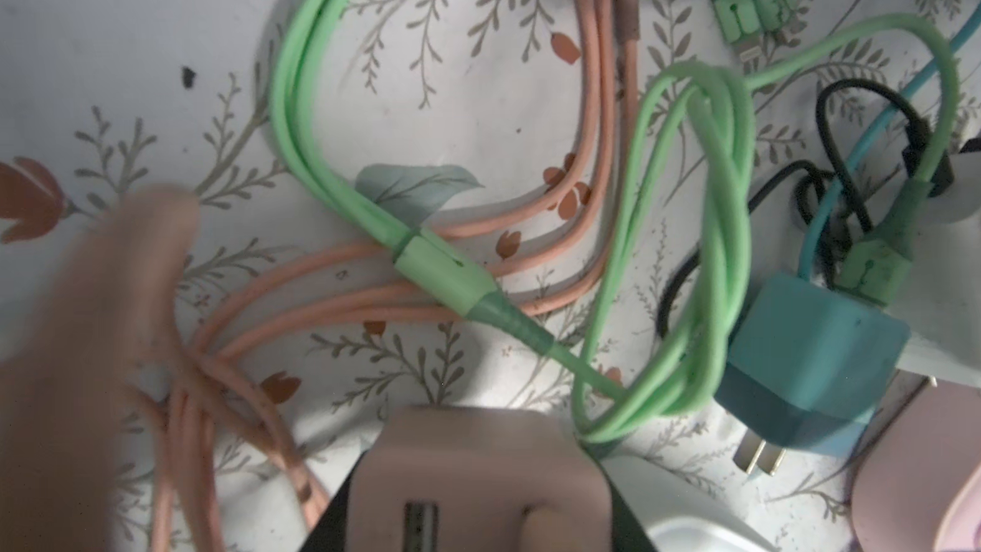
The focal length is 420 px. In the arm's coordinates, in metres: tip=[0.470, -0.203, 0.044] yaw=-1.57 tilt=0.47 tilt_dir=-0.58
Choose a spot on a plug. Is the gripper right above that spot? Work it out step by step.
Plug: at (815, 348)
Spot straight below the gripper: (469, 475)
Offset right in the picture ≈ 0.103 m
Offset up in the picture ≈ 0.017 m
Picture right, in the arm's axes = (cos(yaw), sin(yaw)) = (cos(-1.57), sin(-1.57)) = (0.001, -1.000)
Picture up, in the arm's axes = (-sin(yaw), cos(yaw)) = (1.000, 0.001)
Move = offset right × picture right + offset up × picture up = 0.103 × (0.001, -1.000) + 0.017 × (1.000, 0.001) = (0.017, -0.103) m
New position = tip + move = (0.470, -0.203) + (0.017, -0.103) = (0.487, -0.306) m
Distance to move = √(0.017² + (-0.103)²) = 0.104 m
Lined up (within 0.02 m)? 0.104 ≥ 0.02, so no
